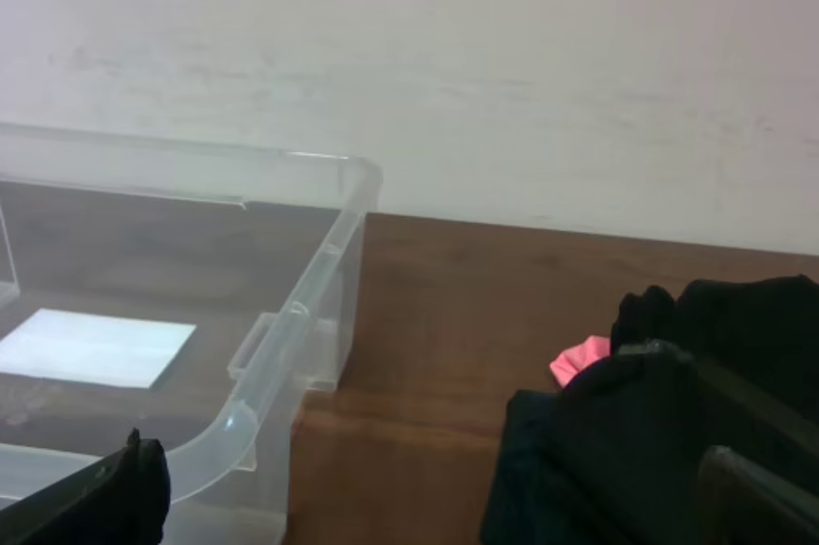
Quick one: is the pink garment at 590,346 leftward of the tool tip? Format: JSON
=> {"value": false}
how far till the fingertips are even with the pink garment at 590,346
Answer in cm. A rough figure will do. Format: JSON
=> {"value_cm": 24}
